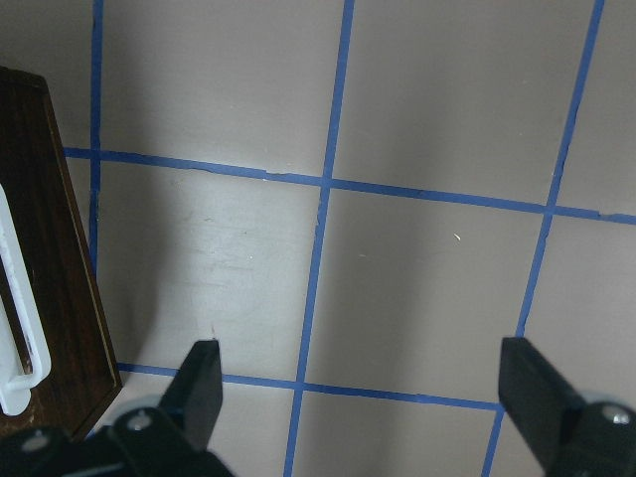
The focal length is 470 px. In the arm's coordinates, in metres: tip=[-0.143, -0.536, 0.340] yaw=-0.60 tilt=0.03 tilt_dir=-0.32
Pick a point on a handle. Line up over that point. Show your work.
Handle: pixel (16, 383)
Where the gripper would land: (335, 210)
Offset right in the image: about -0.241 m
Offset up in the image: about -0.102 m
Image right, in the arm's axes = (cos(yaw), sin(yaw)) = (cos(-0.60), sin(-0.60)) = (0.825, -0.565)
Image up, in the arm's axes = (-sin(yaw), cos(yaw)) = (0.565, 0.825)
Move = offset right * image right + offset up * image up = -0.241 * (0.825, -0.565) + (-0.102) * (0.565, 0.825) = (-0.256, 0.052) m
Target = tip + move = (-0.143, -0.536) + (-0.256, 0.052) = (-0.399, -0.484) m
Length of the move = sqrt((-0.256)^2 + 0.052^2) = 0.261 m
Lined up before moving (within 0.02 m)? 0.261 >= 0.02, so no
